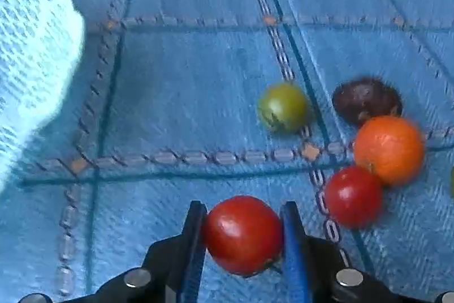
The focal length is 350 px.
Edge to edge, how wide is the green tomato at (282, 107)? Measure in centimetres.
around 2.9 cm
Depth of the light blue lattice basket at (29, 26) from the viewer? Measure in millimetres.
around 201 mm
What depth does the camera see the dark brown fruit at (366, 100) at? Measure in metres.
around 0.181 m
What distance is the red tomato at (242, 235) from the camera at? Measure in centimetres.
around 10.8 cm
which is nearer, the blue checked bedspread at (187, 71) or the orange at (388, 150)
the orange
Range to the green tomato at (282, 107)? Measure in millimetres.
around 186 mm
